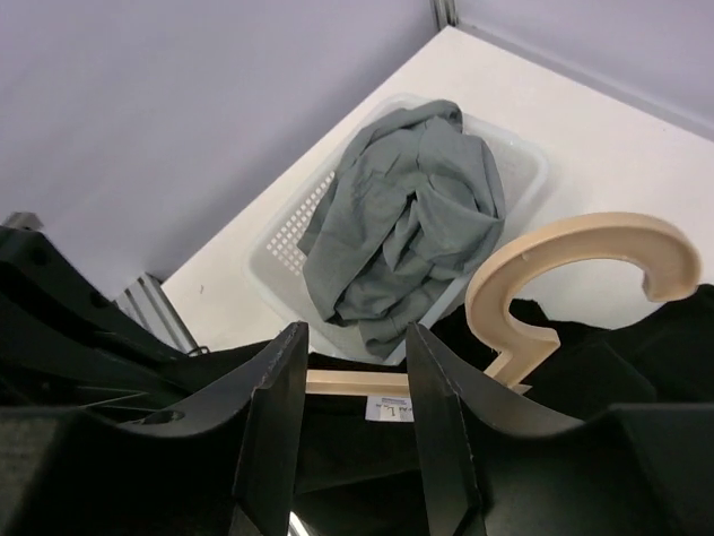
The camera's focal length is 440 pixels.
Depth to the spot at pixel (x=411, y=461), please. 23.0 centimetres.
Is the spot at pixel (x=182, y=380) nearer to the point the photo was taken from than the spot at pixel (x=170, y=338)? Yep
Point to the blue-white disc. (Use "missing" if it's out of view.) missing
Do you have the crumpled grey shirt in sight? Yep
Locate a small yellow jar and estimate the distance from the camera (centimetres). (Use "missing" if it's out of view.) missing
